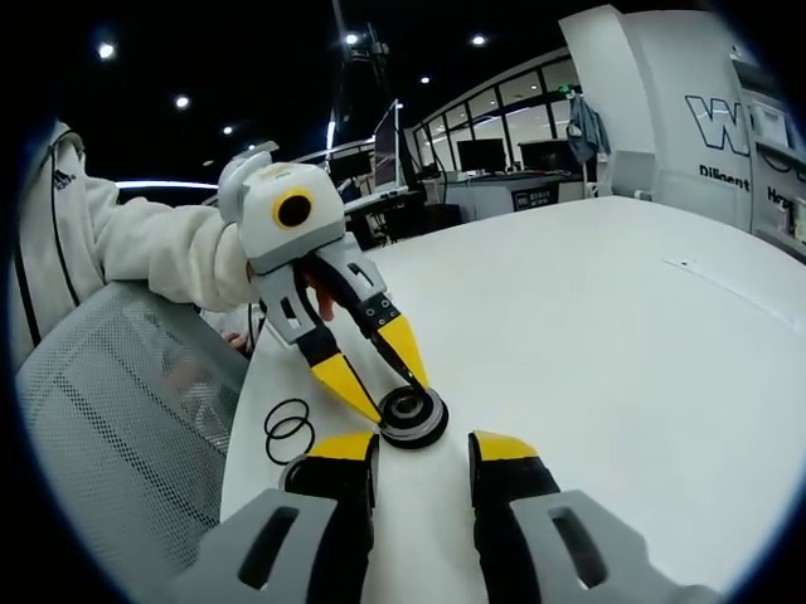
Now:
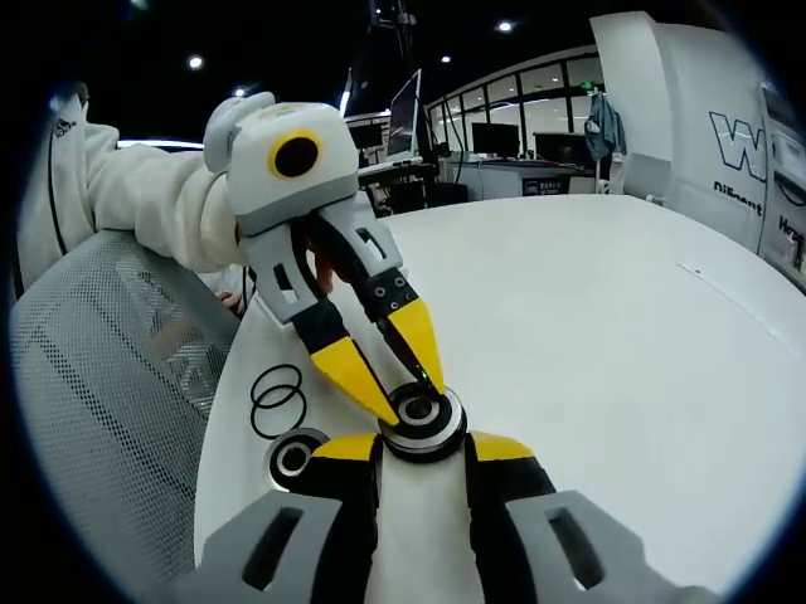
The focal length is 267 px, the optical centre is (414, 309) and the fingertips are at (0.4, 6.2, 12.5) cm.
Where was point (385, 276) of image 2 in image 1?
[374, 299]
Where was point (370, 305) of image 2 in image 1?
[364, 323]
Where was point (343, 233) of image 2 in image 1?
[337, 268]
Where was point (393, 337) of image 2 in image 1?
[384, 348]
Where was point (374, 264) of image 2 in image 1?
[364, 291]
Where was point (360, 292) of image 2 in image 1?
[355, 314]
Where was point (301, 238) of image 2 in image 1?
[301, 277]
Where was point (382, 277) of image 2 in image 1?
[371, 301]
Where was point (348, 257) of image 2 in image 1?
[342, 287]
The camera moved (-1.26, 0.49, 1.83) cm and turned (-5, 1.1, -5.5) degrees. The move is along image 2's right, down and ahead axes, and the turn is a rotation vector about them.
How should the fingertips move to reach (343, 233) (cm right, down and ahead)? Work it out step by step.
Match in image 1: (337, 268)
Lens distortion: too large to triangulate
Estimated depth ≈ 14.0 cm
Right of the camera ≈ -4.0 cm
Down from the camera ≈ -4.2 cm
Offset = (right, down, depth) − fingertips = (-4.0, -4.2, 14.0) − (0.4, 6.2, 12.5) = (-4.4, -10.4, 1.5) cm
Between the fingers? no
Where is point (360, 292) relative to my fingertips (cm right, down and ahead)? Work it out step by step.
Match in image 1: (355, 314)
Lens distortion: too large to triangulate
Estimated depth ≈ 13.9 cm
Right of the camera = (x − centre x) × depth / focal length = (360 − 414) × 13.9 / 267 = -2.8 cm
Down from the camera = (y − centre y) × depth / focal length = (292 − 309) × 13.9 / 267 = -0.9 cm
Offset = (right, down, depth) − fingertips = (-2.8, -0.9, 13.9) − (0.4, 6.2, 12.5) = (-3.2, -7.1, 1.4) cm
Between the fingers? no
